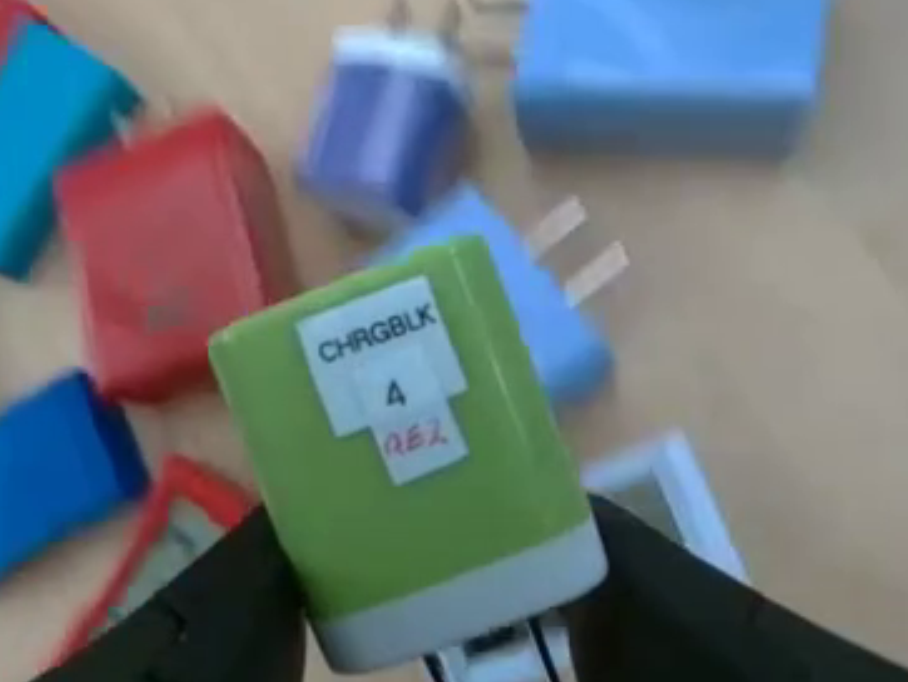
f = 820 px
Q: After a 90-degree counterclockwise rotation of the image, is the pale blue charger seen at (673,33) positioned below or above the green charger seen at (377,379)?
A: above
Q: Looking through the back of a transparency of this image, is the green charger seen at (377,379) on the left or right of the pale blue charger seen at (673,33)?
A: right
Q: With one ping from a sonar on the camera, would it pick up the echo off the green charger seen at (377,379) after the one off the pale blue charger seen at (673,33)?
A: no
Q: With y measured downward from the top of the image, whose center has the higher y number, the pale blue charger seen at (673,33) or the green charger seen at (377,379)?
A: the green charger
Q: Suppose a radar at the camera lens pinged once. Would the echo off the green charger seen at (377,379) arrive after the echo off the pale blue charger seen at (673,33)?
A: no
